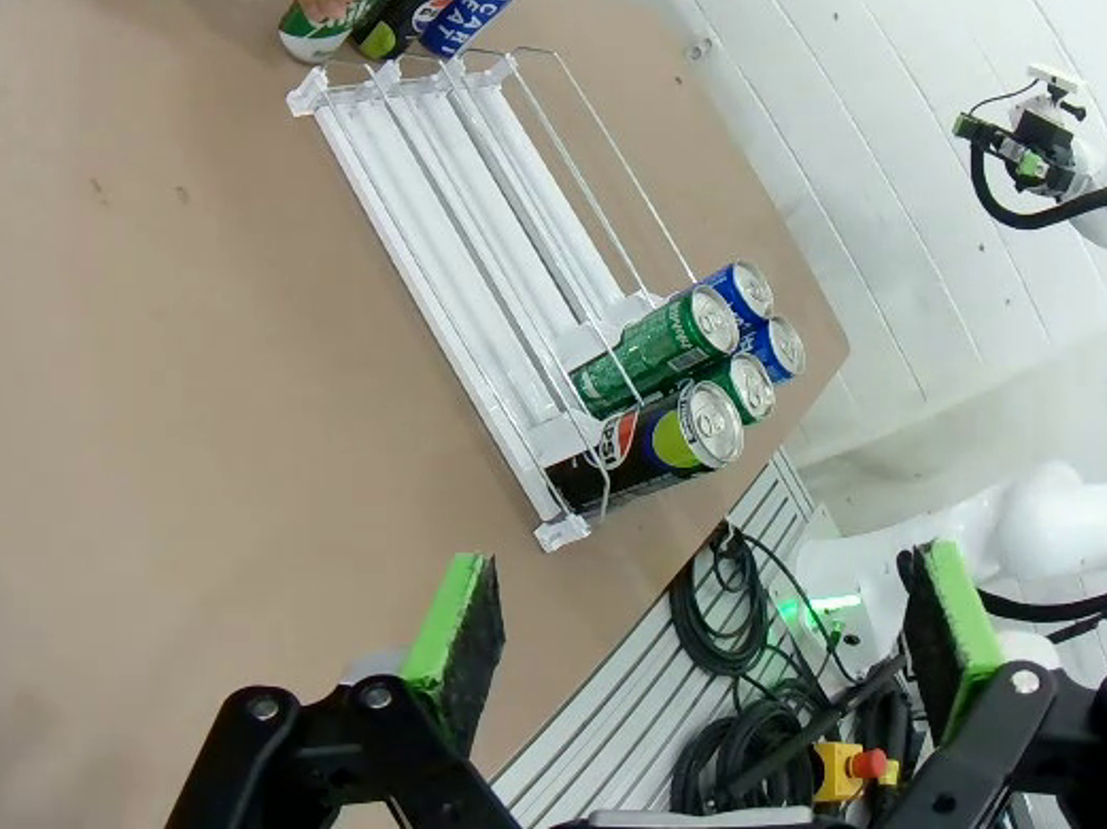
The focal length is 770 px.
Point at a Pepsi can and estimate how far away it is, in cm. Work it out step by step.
Position in the image: (776, 345)
Edge pixels: (757, 329), (799, 371)
Size in the image = √((799 − 757)² + (371 − 329)²) = 59 px
True size ≈ 4.7 cm
Distance from the camera = focal length × true size / size in the image = 770 × 4.7 / 59 = 61.3 cm
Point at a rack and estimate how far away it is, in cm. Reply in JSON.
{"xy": [517, 292], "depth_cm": 59.3}
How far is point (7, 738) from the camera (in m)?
0.24
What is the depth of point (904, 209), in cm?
186.6
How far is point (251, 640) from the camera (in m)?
0.35
